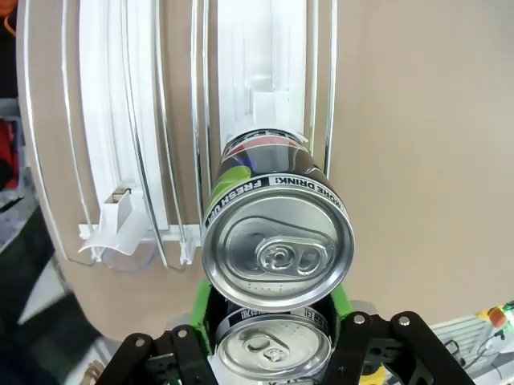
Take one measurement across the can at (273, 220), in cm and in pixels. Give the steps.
Physical size ≈ 5.0 cm
Endpoints: (204, 220), (348, 220)
Size in pixels = 348 - 204 = 144 px
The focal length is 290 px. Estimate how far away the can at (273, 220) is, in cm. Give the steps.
Distance = focal length * physical size / size in pixels = 290 * 5.0 / 144 = 10.1 cm
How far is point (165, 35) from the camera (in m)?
0.191
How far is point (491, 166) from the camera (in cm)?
24.4
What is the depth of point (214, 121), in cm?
22.0
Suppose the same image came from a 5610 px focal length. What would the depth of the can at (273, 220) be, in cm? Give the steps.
Distance = focal length * physical size / size in pixels = 5610 * 5.0 / 144 = 194.8 cm
